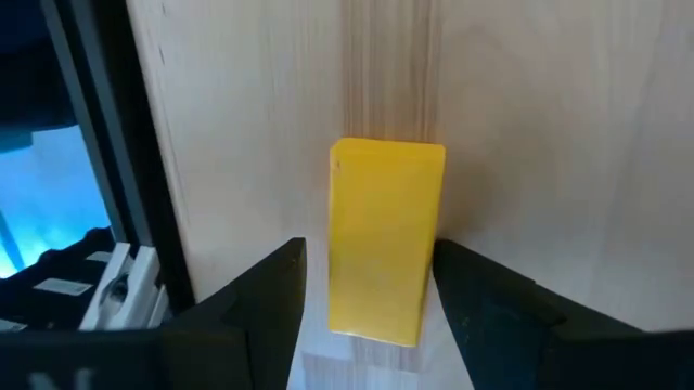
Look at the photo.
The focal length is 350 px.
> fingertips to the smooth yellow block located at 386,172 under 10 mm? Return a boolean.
false
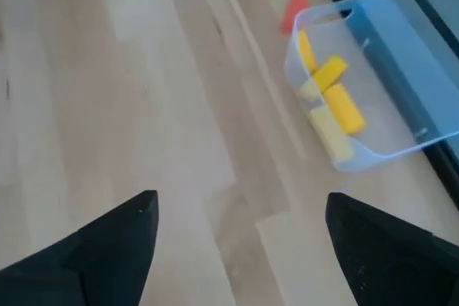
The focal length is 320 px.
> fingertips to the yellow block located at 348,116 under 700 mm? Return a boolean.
true
